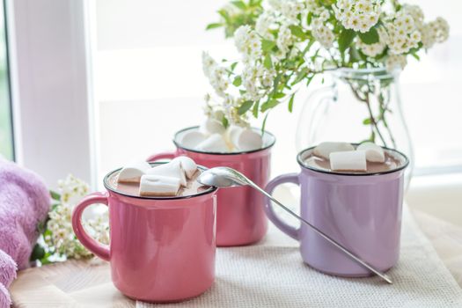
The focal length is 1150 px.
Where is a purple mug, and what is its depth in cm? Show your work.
Pixel: (346, 216)
Endpoints: (267, 202), (400, 225)
Apparent span = sqrt((400 - 267)^2 + (225 - 202)^2) = 135 px
Real span ≈ 11.1 cm
Distance from the camera = focal length * real span / apparent span = 1150 * 11.1 / 135 = 94.6 cm
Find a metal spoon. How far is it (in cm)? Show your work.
Pixel: (241, 179)
Endpoints: (209, 169), (391, 280)
Apparent span = sqrt((391 - 209)^2 + (280 - 169)^2) = 213 px
Real span ≈ 16.9 cm
Distance from the camera = focal length * real span / apparent span = 1150 * 16.9 / 213 = 91.2 cm
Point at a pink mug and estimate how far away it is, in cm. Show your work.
Pixel: (155, 243)
Endpoints: (74, 213), (213, 264)
Apparent span = sqrt((213 - 74)^2 + (264 - 213)^2) = 148 px
Real span ≈ 11.6 cm
Distance from the camera = focal length * real span / apparent span = 1150 * 11.6 / 148 = 90.1 cm
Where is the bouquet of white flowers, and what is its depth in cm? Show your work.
Pixel: (62, 225)
Endpoints: (55, 260), (82, 180)
Apparent span = sqrt((82 - 55)^2 + (260 - 180)^2) = 84 px
Real span ≈ 7.5 cm
Distance from the camera = focal length * real span / apparent span = 1150 * 7.5 / 84 = 102.7 cm
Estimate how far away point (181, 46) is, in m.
1.202
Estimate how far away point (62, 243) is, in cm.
100.4
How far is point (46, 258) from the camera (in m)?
1.021
